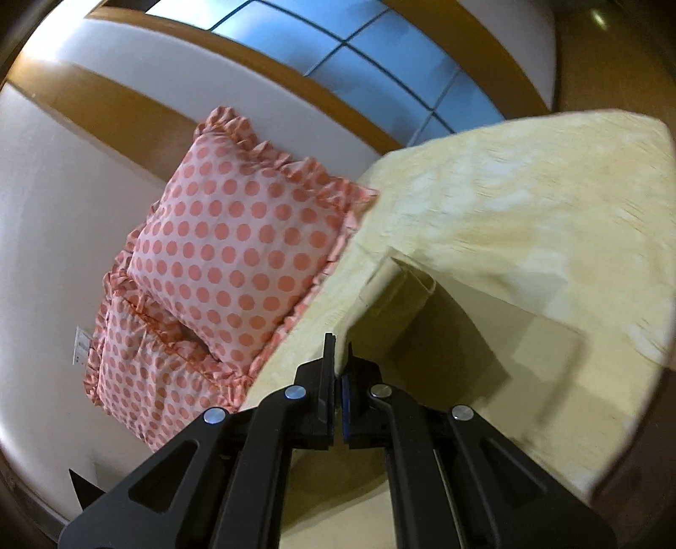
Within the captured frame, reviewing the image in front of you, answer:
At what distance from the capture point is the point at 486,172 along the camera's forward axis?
7.21 inches

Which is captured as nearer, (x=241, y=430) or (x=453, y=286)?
(x=241, y=430)

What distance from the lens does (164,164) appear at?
1.588 ft

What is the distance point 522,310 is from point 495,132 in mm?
182

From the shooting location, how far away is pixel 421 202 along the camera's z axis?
10.28 inches

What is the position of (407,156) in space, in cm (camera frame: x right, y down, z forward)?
(10.8, -18.8, 36.4)

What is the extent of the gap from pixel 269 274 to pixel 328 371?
33.4cm

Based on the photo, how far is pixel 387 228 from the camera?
29.8 centimetres

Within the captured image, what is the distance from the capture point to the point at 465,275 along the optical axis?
0.161m

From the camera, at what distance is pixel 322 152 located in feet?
1.910

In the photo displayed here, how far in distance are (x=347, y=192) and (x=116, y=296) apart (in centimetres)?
60.8

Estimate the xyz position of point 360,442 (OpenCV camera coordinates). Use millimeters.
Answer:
(7, 51, 68)

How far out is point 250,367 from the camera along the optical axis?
458mm

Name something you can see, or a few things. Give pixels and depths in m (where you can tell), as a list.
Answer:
- pale yellow bedspread (528, 220): 0.126 m
- window (380, 55)
- pants (380, 296)

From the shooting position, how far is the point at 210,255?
1.327 ft

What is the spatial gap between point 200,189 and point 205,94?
0.315 m

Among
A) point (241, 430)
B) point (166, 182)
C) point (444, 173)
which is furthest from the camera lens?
point (166, 182)

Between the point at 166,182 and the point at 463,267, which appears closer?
the point at 463,267
